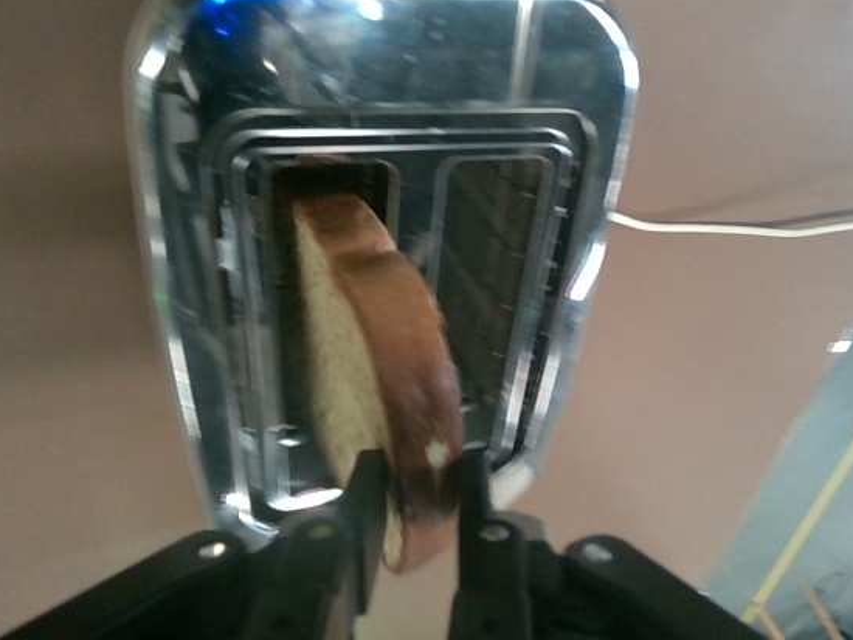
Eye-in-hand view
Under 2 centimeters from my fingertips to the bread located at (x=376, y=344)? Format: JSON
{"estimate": false}
